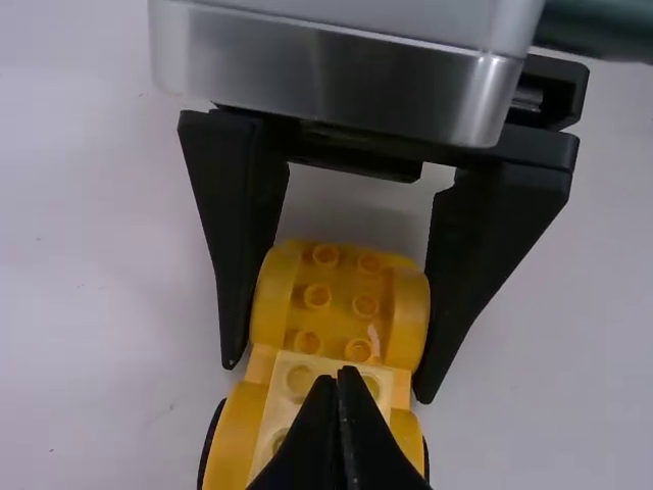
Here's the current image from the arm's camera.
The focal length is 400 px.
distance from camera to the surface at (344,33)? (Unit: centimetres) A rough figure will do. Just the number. 6
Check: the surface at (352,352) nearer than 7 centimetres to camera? no
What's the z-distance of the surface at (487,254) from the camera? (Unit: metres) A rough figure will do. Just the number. 0.10
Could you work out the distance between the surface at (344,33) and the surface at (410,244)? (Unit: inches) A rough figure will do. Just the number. 5
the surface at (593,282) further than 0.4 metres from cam no
